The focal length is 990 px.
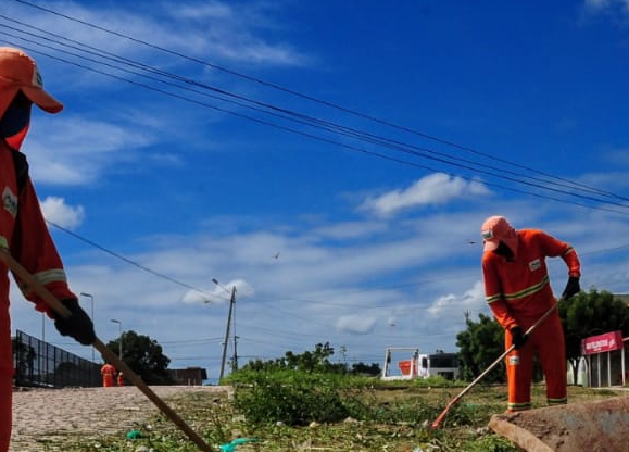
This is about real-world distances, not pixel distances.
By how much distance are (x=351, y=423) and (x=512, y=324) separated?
6.36 feet

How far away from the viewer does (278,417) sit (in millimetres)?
10091

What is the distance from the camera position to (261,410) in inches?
399

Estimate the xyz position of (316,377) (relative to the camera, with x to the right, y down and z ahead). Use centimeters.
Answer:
(3, 175, 1138)

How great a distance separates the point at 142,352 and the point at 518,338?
193ft

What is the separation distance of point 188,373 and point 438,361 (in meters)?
20.4

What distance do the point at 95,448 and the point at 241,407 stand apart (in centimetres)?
259

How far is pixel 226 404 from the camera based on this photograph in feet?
51.6

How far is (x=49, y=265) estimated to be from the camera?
14.7 ft

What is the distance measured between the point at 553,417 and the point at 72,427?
10134 mm

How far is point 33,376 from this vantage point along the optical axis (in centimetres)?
4487

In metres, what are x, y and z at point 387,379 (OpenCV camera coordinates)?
(1.67, 3.53, 22.54)

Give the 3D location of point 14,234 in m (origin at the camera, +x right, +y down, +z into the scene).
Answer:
(-1.29, 0.04, 4.45)

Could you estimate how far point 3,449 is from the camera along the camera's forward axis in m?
4.06

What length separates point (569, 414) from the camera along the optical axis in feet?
9.01

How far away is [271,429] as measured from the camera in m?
9.49

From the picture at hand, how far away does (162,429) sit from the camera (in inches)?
442
